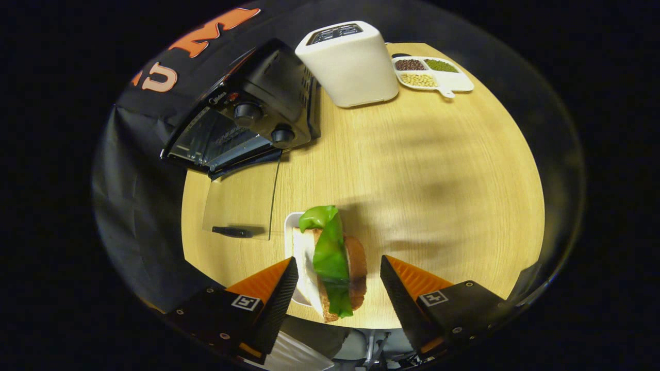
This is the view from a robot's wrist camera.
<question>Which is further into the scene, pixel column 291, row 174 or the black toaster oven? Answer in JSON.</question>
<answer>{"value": "pixel column 291, row 174"}</answer>
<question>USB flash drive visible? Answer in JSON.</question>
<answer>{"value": false}</answer>
